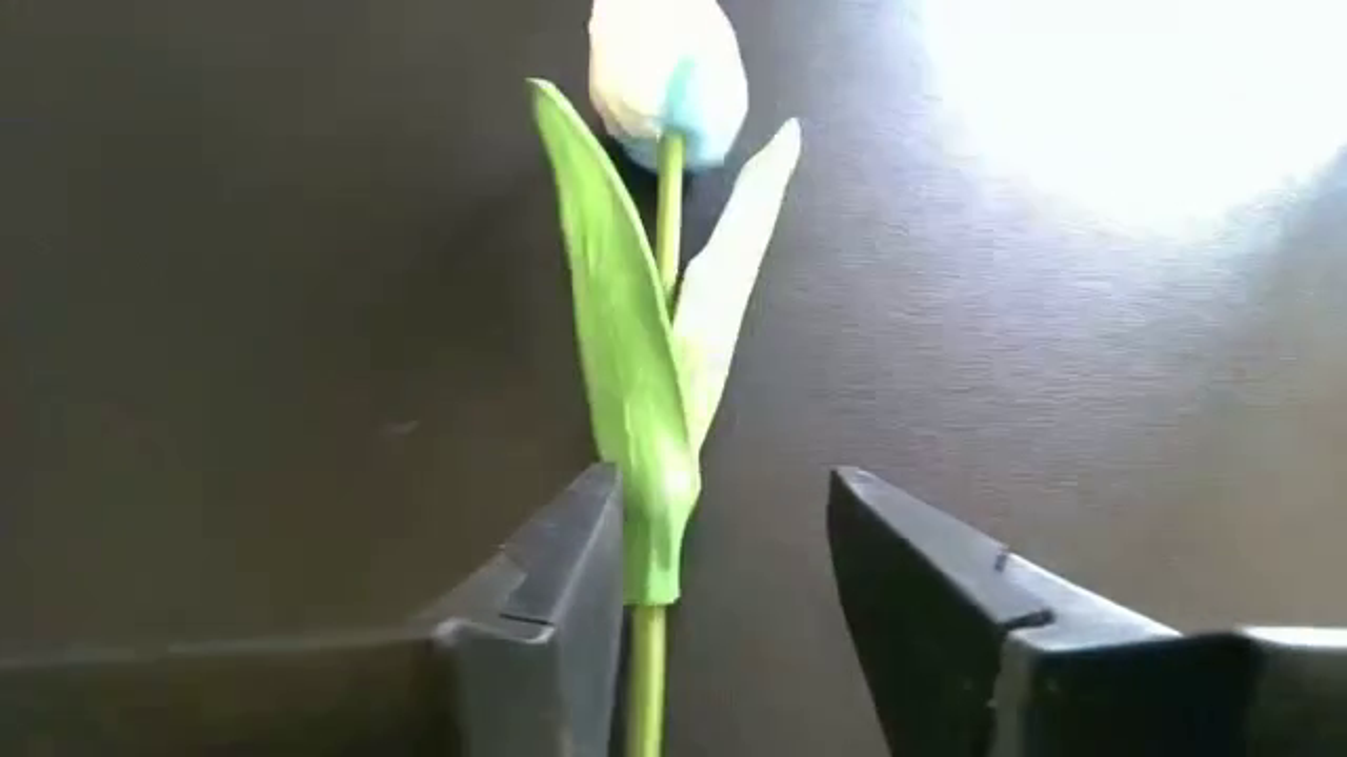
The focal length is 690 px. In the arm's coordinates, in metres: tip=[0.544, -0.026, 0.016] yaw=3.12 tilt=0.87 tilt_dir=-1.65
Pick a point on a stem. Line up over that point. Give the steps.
Stem: at (647, 673)
Spot straight below the gripper: (746, 517)
Offset right in the image ~ -0.016 m
Offset up in the image ~ -0.025 m
Image right, in the arm's axes = (cos(yaw), sin(yaw)) = (cos(3.12), sin(3.12)) = (-1.000, 0.022)
Image up, in the arm's axes = (-sin(yaw), cos(yaw)) = (-0.022, -1.000)
Move = offset right * image right + offset up * image up = -0.016 * (-1.000, 0.022) + (-0.025) * (-0.022, -1.000) = (0.017, 0.025) m
Target = tip + move = (0.544, -0.026) + (0.017, 0.025) = (0.561, -0.001) m
Length of the move = sqrt(0.017**2 + 0.025**2) = 0.030 m
Lined up before moving (within 0.02 m)? 0.030 >= 0.02, so no
